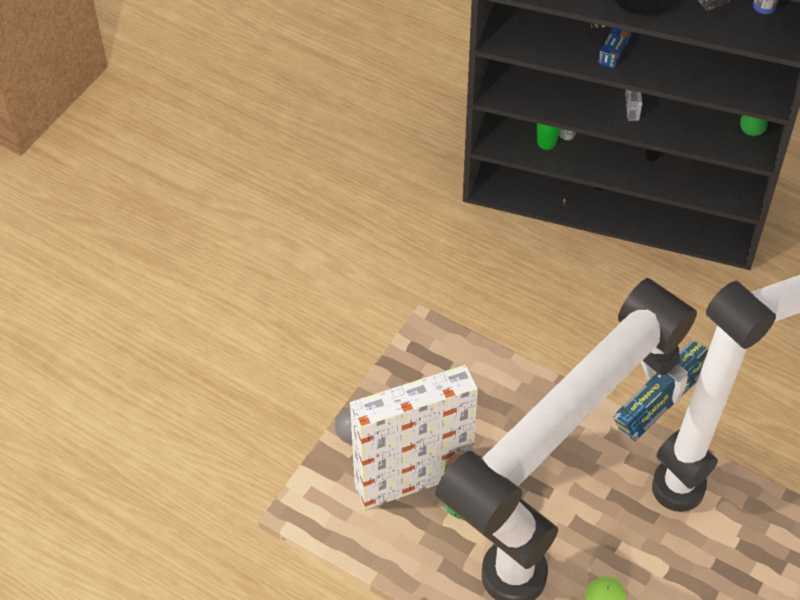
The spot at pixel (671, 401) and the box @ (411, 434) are 0.5 m apart.
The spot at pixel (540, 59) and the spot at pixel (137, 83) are 1.3 m apart.
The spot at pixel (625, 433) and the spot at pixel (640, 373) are 1.3 m apart.
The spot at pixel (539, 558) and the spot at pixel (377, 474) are 0.3 m apart.
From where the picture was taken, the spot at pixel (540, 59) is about 3.8 m away.
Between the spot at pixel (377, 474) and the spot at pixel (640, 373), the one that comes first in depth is the spot at pixel (377, 474).
